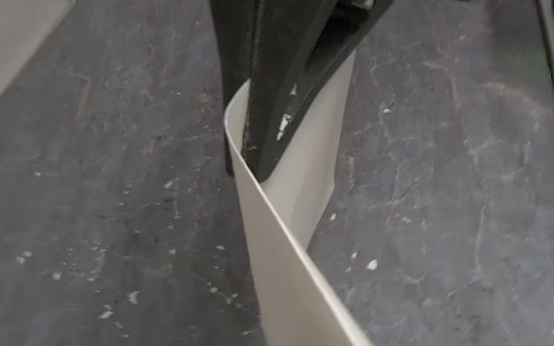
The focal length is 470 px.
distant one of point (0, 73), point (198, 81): point (0, 73)
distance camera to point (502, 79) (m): 0.432
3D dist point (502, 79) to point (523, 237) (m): 0.164
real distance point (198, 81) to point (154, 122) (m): 0.071
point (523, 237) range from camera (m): 0.336
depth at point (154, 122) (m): 0.555
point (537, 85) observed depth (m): 0.414
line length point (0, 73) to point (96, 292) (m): 0.455
